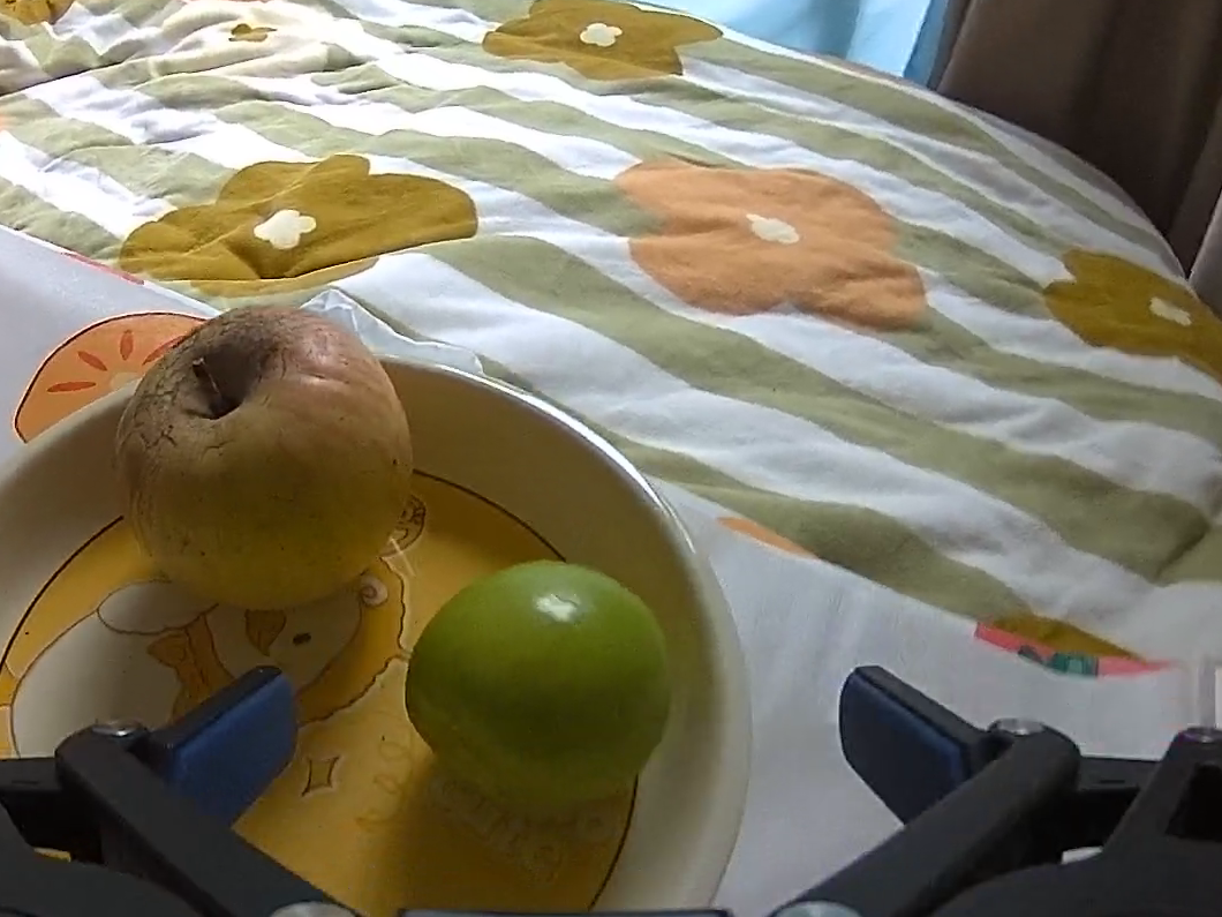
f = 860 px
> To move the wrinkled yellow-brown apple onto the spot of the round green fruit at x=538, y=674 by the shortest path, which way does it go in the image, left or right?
Right.
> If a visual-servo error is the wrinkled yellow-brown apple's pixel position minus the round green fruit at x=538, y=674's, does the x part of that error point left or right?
Left.
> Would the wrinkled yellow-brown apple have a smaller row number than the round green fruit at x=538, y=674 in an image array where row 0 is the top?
Yes.
